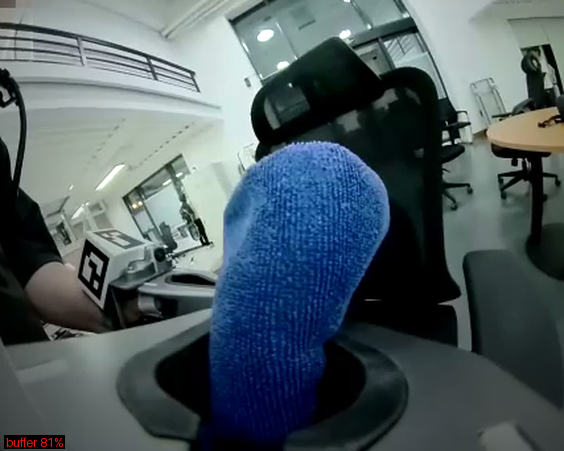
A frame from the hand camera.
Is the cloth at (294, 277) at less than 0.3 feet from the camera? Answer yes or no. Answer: yes
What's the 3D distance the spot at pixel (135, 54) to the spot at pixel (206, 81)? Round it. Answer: about 5 feet
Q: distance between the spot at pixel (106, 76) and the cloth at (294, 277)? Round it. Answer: about 8 feet
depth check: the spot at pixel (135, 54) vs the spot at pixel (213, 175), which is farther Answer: the spot at pixel (213, 175)
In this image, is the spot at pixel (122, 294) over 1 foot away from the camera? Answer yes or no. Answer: no
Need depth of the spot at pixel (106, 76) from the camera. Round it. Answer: about 4 feet
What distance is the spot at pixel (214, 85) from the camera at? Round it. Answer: about 11 feet
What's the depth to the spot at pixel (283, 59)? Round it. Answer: about 10 feet
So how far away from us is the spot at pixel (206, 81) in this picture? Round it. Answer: about 11 feet
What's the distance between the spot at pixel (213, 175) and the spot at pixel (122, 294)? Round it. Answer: about 13 feet
